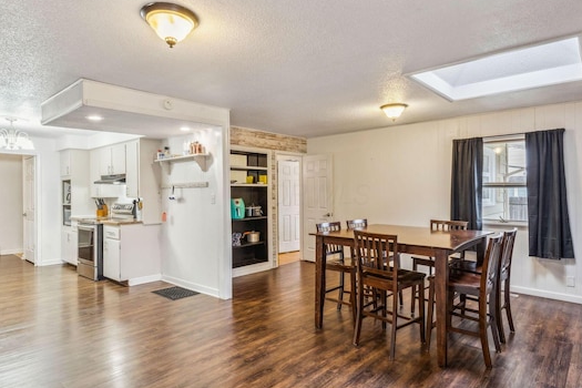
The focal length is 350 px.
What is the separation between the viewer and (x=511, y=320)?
3315mm

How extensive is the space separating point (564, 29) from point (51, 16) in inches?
131

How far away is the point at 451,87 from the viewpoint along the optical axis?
161 inches

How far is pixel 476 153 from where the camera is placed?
188 inches

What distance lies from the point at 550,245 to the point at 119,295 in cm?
550

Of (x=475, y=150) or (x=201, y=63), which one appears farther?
(x=475, y=150)

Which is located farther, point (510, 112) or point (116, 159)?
point (116, 159)

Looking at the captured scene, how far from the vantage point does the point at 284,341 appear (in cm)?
319

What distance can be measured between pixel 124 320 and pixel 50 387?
1.27 meters

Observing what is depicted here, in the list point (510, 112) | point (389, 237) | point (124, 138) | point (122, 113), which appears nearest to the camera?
point (389, 237)

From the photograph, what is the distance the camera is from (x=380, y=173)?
590cm

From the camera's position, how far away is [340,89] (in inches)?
147

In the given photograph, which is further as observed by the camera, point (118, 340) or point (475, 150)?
point (475, 150)

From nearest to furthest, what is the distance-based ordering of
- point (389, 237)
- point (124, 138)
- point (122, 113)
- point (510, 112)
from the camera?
point (389, 237) < point (122, 113) < point (510, 112) < point (124, 138)

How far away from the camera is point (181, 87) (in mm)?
3663

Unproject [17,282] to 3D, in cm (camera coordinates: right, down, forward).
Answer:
(-417, 134, 550)

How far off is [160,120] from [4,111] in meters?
2.22

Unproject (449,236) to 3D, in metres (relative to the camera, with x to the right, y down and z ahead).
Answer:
(1.55, 0.42, 3.41)

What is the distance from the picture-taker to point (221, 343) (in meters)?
3.19

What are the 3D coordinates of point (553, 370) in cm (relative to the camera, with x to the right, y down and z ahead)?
(197, 133, 261)

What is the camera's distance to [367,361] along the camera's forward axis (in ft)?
9.19

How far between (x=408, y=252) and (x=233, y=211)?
335 cm

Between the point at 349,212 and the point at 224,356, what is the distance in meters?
3.92
